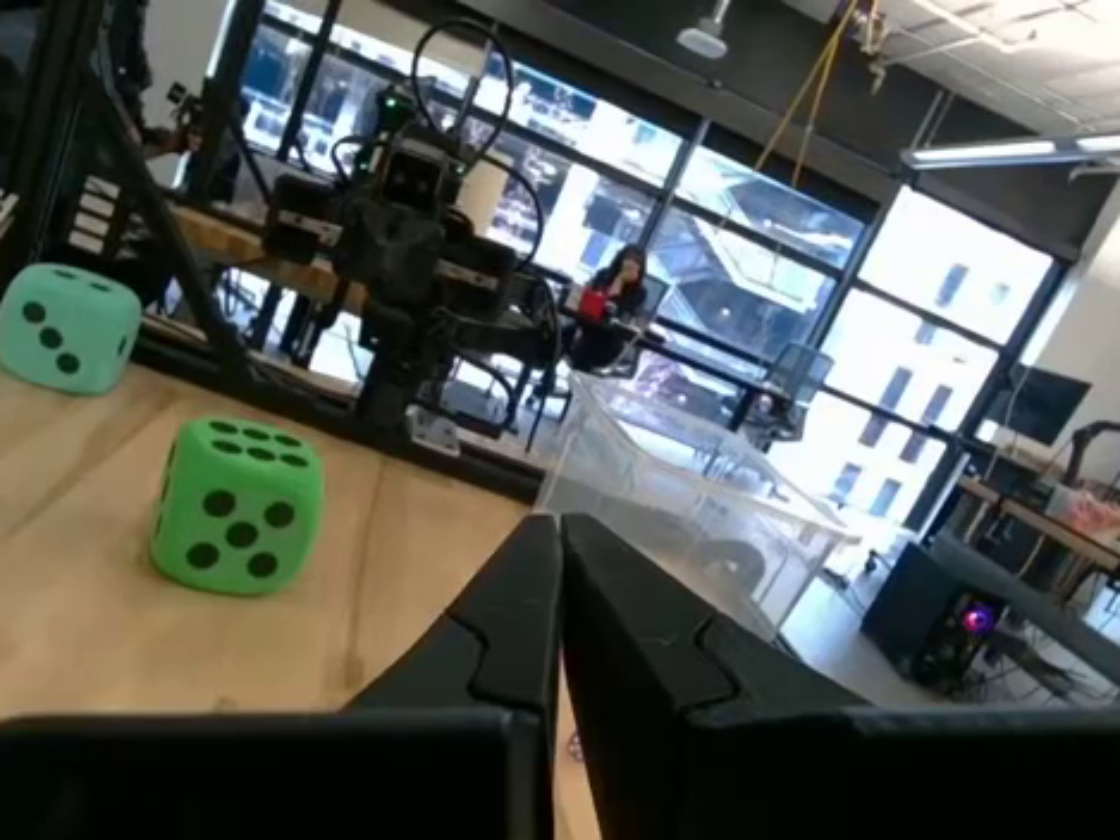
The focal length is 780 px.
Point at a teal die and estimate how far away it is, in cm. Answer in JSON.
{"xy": [70, 313], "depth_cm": 57.9}
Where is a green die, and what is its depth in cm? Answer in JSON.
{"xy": [242, 499], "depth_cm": 41.7}
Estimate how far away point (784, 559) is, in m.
0.531
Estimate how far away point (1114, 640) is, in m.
2.663
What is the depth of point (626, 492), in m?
0.511
